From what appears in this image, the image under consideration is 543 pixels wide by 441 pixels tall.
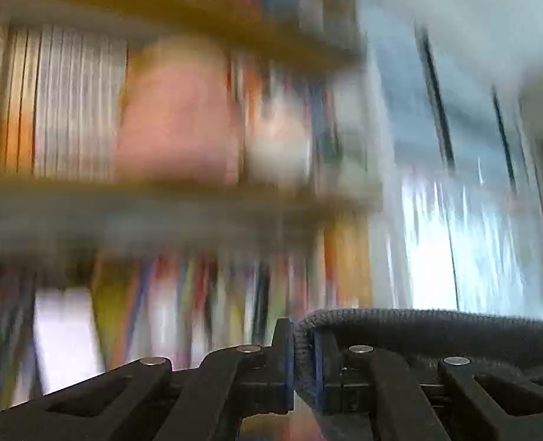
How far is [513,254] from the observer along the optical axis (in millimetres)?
2230

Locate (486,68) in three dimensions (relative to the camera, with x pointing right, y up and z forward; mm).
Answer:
(1274, 917, 2314)

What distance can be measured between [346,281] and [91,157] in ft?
1.537

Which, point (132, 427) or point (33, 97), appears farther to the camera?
point (33, 97)

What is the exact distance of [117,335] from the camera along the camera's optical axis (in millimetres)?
496

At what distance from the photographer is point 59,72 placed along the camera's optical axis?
0.517 meters

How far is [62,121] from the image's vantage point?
51.2cm

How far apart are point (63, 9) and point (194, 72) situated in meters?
0.207

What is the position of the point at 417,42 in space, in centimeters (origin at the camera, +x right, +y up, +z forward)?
(60.5, 75.2, 168.4)

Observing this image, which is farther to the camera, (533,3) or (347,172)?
(533,3)

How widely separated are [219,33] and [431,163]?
1182 mm

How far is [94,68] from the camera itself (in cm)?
54.8

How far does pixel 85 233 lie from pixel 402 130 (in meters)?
1.219

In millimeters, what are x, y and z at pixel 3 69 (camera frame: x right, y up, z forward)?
(-340, 187, 459)

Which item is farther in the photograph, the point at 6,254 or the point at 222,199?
the point at 222,199

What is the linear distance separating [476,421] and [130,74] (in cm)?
59.5

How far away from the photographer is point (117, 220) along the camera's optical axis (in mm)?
475

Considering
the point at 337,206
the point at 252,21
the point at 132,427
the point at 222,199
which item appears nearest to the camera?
the point at 132,427

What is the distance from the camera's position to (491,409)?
0.219 feet

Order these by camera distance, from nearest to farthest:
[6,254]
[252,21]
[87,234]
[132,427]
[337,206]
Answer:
1. [132,427]
2. [6,254]
3. [87,234]
4. [252,21]
5. [337,206]

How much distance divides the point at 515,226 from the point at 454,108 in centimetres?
93.9

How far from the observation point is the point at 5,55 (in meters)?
0.463

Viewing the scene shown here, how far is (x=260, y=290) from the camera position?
0.631 m
